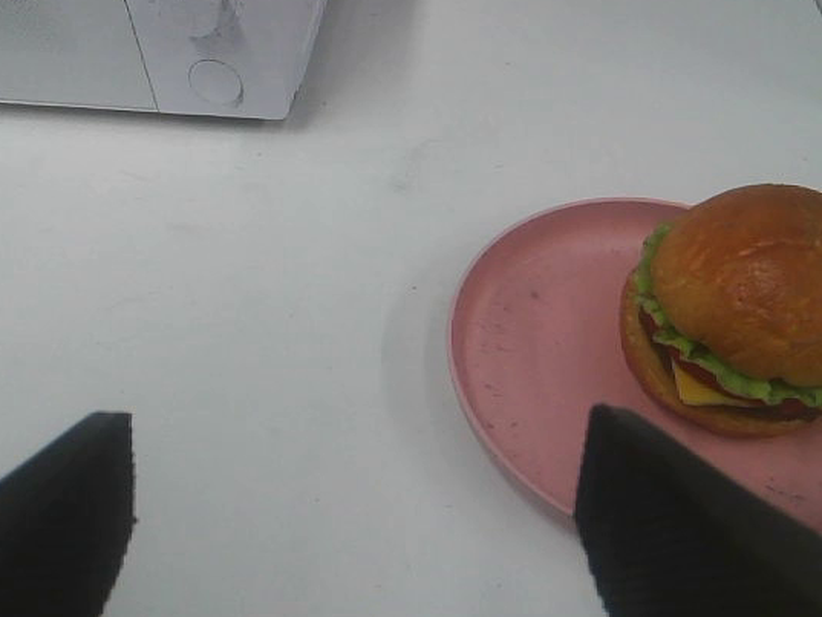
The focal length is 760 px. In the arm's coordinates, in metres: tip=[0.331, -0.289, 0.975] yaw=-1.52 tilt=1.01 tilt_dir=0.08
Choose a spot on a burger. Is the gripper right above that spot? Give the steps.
Burger: pixel (747, 313)
Going straight down, the gripper lands: below the image
Gap right in the image ~ 0.160 m
Gap up in the image ~ 0.127 m
Image right, in the arm's axes = (cos(yaw), sin(yaw)) = (cos(-1.52), sin(-1.52)) = (0.051, -0.999)
Image up, in the arm's axes = (-sin(yaw), cos(yaw)) = (0.999, 0.051)
Move = gap right * image right + gap up * image up = 0.160 * (0.051, -0.999) + 0.127 * (0.999, 0.051) = (0.135, -0.153) m
New position = tip + move = (0.331, -0.289) + (0.135, -0.153) = (0.466, -0.442) m
Length of the move = sqrt(0.135**2 + (-0.153)**2) = 0.204 m
Lined up (within 0.02 m)? 0.204 >= 0.02, so no
